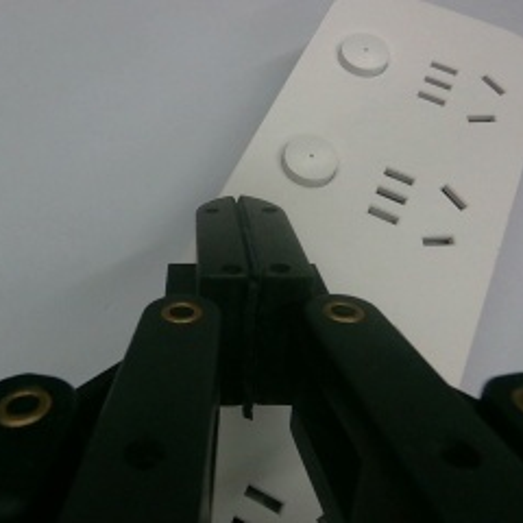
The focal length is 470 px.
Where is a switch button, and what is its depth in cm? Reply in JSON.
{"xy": [310, 162], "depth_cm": 12.1}
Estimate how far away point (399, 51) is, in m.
0.14
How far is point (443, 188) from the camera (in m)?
0.12
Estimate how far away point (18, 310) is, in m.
0.14
